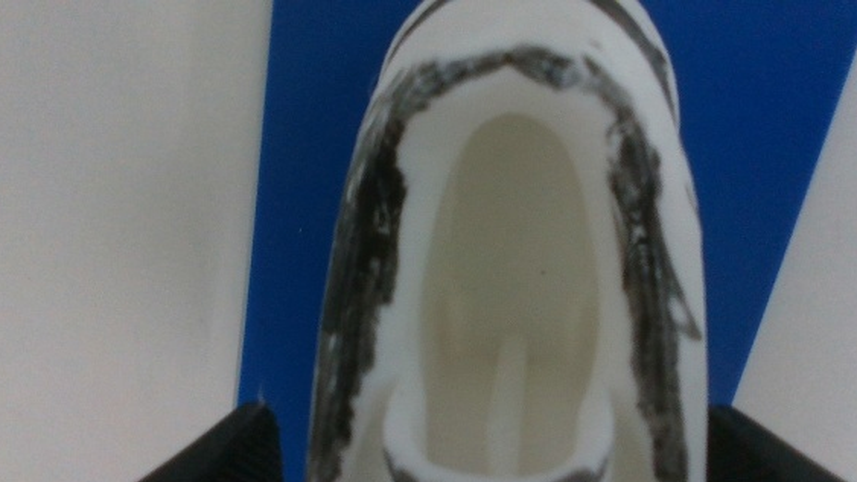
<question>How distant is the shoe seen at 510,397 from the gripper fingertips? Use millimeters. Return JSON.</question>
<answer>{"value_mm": 29}</answer>
